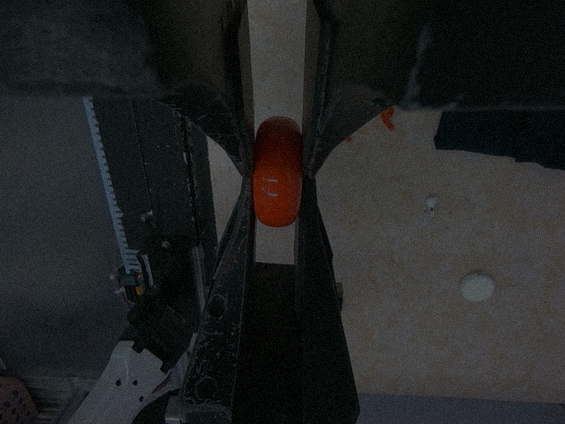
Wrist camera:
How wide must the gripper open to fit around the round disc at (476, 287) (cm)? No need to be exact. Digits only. 5
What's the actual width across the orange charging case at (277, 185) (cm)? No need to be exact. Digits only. 2
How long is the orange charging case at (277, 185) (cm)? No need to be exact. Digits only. 5
